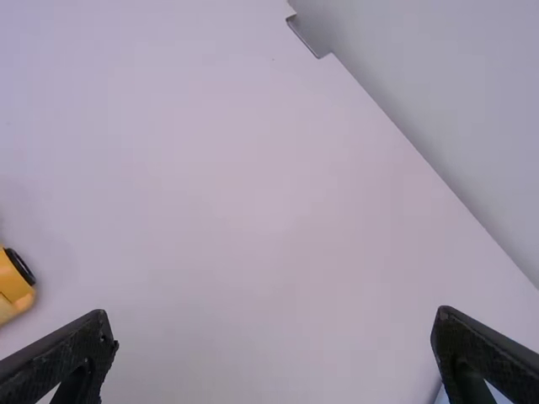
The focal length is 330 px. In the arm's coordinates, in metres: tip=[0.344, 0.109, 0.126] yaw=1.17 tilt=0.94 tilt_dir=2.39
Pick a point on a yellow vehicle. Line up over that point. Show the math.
Yellow vehicle: at (13, 287)
Going straight down, the gripper lands at: (176, 339)
Error right in the picture ≈ -0.097 m
Error up in the picture ≈ 0.025 m
Picture right, in the arm's axes = (cos(yaw), sin(yaw)) = (cos(1.17), sin(1.17)) = (0.390, 0.921)
Picture up, in the arm's axes = (-sin(yaw), cos(yaw)) = (-0.921, 0.390)
Move = error right · picture right + error up · picture up = -0.097 · (0.390, 0.921) + 0.025 · (-0.921, 0.390) = (-0.061, -0.080) m
Target = tip + move = (0.344, 0.109) + (-0.061, -0.080) = (0.283, 0.029) m
Distance to move = √((-0.061)² + (-0.080)²) = 0.101 m
Lined up to begin with (within 0.02 m)? 0.101 ≥ 0.02, so no
